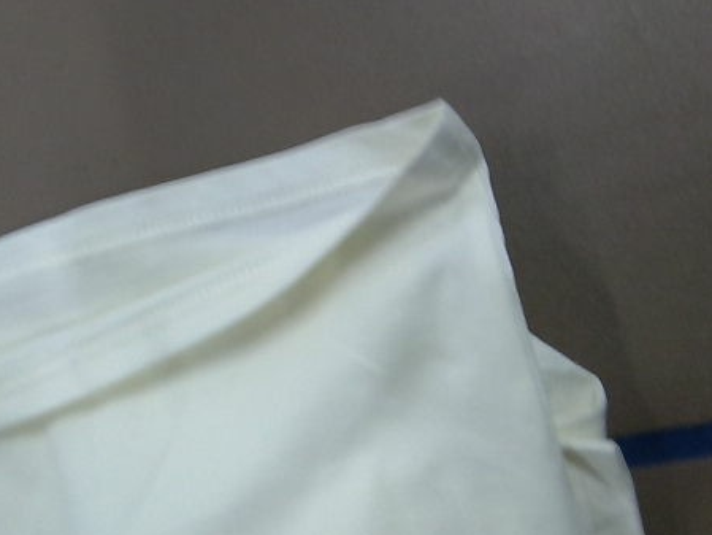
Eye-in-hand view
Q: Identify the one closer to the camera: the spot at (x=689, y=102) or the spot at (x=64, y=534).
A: That would be the spot at (x=689, y=102).
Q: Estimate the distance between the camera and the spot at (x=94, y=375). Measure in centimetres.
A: It's roughly 26.5 centimeters from the lens.
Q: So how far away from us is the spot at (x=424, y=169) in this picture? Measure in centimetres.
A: About 24.2 centimeters.
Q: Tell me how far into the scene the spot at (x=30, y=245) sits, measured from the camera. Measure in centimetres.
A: 27.8 centimeters from the camera.
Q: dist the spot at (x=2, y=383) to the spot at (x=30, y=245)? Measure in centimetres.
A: Estimated: 5.4 centimeters.
